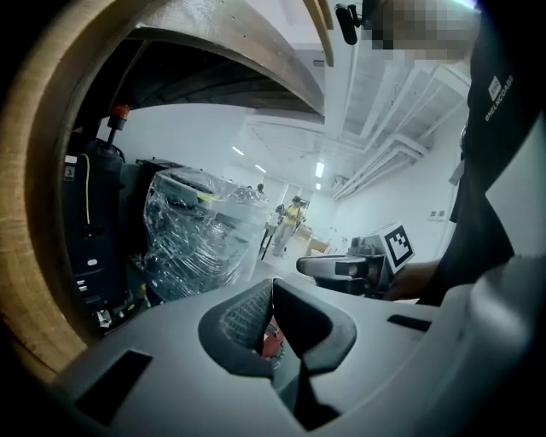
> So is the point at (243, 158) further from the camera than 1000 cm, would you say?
no
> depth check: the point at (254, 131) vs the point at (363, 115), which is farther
point at (254, 131)
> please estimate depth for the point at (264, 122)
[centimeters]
235
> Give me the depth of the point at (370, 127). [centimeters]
126
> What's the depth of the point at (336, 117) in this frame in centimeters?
144
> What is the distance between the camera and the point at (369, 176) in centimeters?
260
